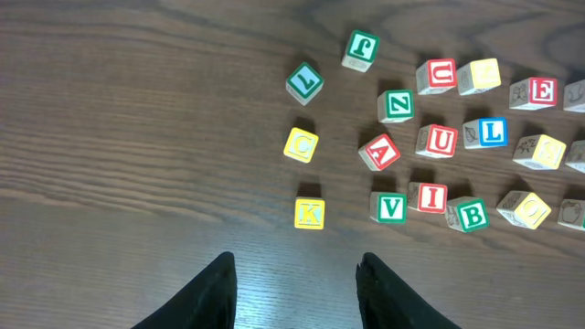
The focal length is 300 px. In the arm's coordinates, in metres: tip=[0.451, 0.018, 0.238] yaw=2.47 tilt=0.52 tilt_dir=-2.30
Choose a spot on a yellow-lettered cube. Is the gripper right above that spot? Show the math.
Yellow-lettered cube: pixel (302, 143)
Spot straight below the gripper: (286, 208)
Gap right in the image ≈ 0.016 m
Gap up in the image ≈ 0.070 m
Image right, in the arm's axes = (cos(yaw), sin(yaw)) = (cos(2.47), sin(2.47)) = (-0.783, 0.622)
Image up, in the arm's axes = (-sin(yaw), cos(yaw)) = (-0.622, -0.783)
Move = gap right * image right + gap up * image up = 0.016 * (-0.783, 0.622) + 0.070 * (-0.622, -0.783) = (-0.056, -0.045) m
Goal = tip + move = (0.451, 0.018) + (-0.056, -0.045) = (0.395, -0.027) m
Length of the move = sqrt((-0.056)^2 + (-0.045)^2) = 0.072 m
Lined up (within 0.02 m)? 0.072 >= 0.02, so no
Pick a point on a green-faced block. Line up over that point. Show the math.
Green-faced block: pixel (388, 208)
Spot straight below the gripper: (286, 208)
Gap right in the image ≈ 0.106 m
Gap up in the image ≈ 0.003 m
Image right, in the arm's axes = (cos(yaw), sin(yaw)) = (cos(2.47), sin(2.47)) = (-0.783, 0.622)
Image up, in the arm's axes = (-sin(yaw), cos(yaw)) = (-0.622, -0.783)
Move = gap right * image right + gap up * image up = 0.106 * (-0.783, 0.622) + 0.003 * (-0.622, -0.783) = (-0.085, 0.064) m
Goal = tip + move = (0.451, 0.018) + (-0.085, 0.064) = (0.366, 0.082) m
Length of the move = sqrt((-0.085)^2 + 0.064^2) = 0.106 m
Lined up before moving (within 0.02 m)? 0.106 >= 0.02, so no
